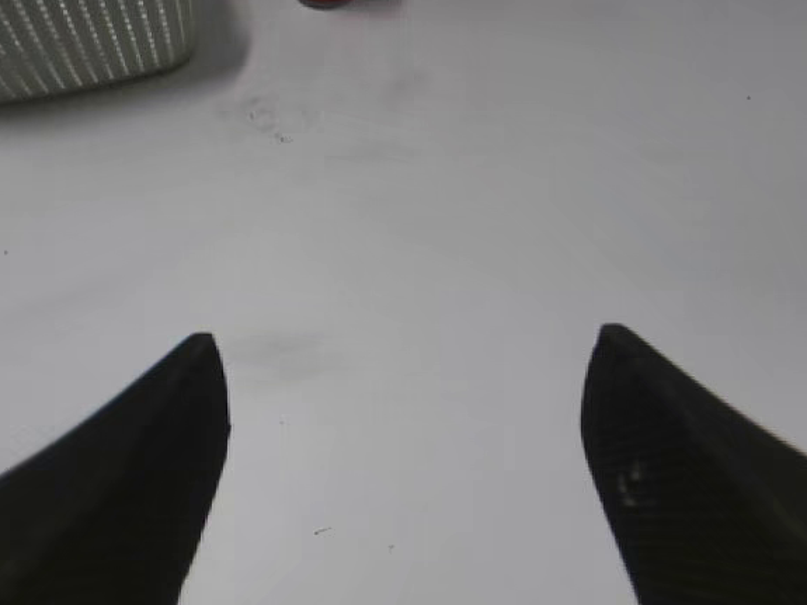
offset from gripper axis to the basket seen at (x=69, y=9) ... Left 0.197 m, then up 0.028 m.
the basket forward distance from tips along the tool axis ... 0.342 m.
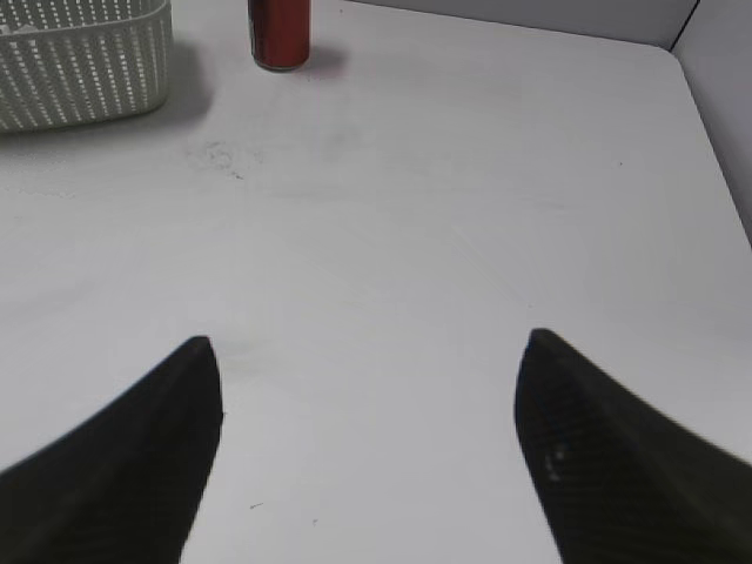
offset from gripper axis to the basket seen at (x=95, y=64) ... Left 0.195 m, then up 0.028 m.
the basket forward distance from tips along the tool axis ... 0.351 m.
